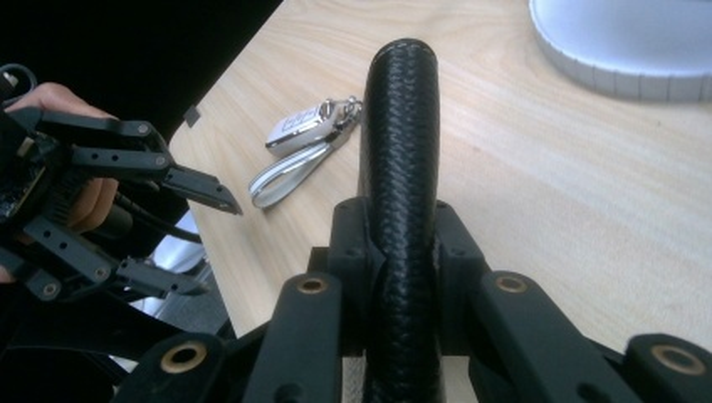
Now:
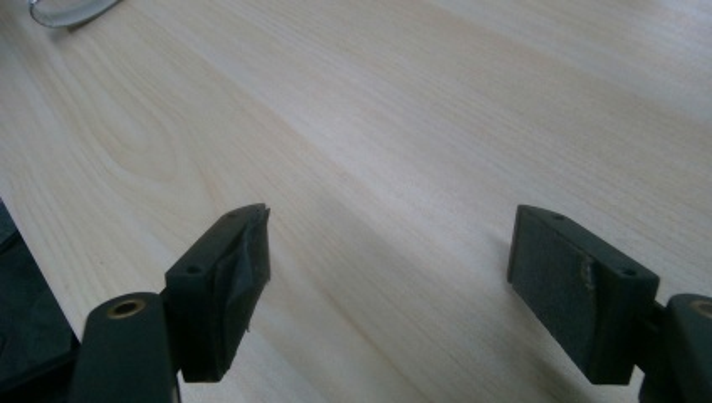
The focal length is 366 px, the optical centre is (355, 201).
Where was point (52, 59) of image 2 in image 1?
[265, 228]
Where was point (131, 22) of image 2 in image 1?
[314, 198]
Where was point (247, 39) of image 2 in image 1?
hidden
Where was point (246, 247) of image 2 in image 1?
on the gripper
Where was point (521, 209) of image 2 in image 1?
on the gripper
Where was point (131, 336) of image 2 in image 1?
on the gripper
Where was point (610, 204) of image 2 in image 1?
out of view
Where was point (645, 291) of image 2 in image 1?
on the gripper
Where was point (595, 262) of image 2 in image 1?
on the gripper
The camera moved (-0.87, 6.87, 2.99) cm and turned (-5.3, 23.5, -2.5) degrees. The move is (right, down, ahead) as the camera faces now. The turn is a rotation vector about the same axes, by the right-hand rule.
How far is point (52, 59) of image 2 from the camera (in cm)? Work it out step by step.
Match in image 1: (265, 228)
Lens distortion: small
Corrected for the turn = (265, 228) rotated by (5.3, -23.5, 2.5) degrees = (76, 187)
Parallax in y = 187 − 59 = 128 px
Pixels from centre = 187 − 201 = -14 px
Depth = (focal length × move down − pixels from centre × move ahead) ÷ parallax = (366 × 6.87 − (-14) × 2.99) ÷ 128 = (2514.42 − (-41.86)) ÷ 128 = 2556.28 ÷ 128 = 20.0 cm
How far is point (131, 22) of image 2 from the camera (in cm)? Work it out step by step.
Match in image 1: (314, 198)
Lens distortion: small
Corrected for the turn = (314, 198) rotated by (5.3, -23.5, 2.5) degrees = (145, 155)
Parallax in y = 155 − 22 = 133 px
Pixels from centre = 155 − 201 = -46 px
Depth = (focal length × move down − pixels from centre × move ahead) ÷ parallax = (366 × 6.87 − (-46) × 2.99) ÷ 133 = (2514.42 − (-137.54)) ÷ 133 = 2651.96 ÷ 133 = 19.9 cm
